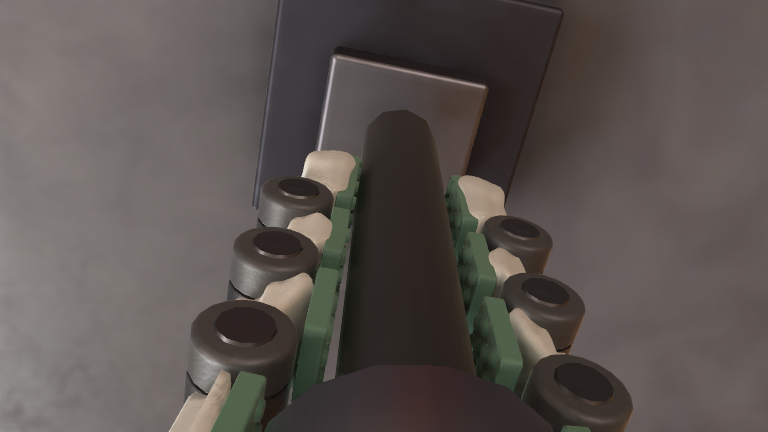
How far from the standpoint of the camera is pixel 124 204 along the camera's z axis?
282mm

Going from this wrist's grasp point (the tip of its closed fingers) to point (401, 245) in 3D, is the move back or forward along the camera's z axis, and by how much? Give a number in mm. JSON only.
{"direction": "back", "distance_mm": 30}

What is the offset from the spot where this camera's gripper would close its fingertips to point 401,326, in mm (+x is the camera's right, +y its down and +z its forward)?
(-1, 10, -52)

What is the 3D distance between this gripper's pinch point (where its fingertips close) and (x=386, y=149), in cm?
2.8

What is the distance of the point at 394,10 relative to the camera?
210 mm

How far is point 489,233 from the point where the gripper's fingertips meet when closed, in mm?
23

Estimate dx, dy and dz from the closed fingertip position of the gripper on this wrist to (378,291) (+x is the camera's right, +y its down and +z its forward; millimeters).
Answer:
(-4, 6, -43)

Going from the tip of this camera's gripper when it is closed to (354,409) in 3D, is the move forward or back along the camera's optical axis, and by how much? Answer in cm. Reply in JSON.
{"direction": "back", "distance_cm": 8.0}

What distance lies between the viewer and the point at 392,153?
16.3cm

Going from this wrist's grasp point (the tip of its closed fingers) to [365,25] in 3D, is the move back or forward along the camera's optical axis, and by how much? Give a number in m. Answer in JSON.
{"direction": "forward", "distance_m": 0.062}

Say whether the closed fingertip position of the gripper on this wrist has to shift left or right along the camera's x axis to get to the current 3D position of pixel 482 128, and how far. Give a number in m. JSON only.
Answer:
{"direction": "right", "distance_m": 0.030}

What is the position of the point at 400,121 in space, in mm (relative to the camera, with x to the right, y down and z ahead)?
(5, -26, 186)

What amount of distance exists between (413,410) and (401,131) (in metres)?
0.118

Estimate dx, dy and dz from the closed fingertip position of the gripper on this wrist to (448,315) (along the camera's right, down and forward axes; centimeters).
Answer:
(0.7, 1.0, -4.6)

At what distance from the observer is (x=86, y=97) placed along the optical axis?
0.262m

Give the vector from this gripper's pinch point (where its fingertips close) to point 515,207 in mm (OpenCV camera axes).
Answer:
(52, -9, 131)

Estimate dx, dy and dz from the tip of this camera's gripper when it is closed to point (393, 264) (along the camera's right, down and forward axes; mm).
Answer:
(-2, 3, -36)

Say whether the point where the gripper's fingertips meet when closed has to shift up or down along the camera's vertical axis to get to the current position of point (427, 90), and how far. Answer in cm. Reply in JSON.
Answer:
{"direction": "up", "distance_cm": 4.5}

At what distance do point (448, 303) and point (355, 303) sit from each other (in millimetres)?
15

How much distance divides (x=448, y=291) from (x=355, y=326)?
0.018m
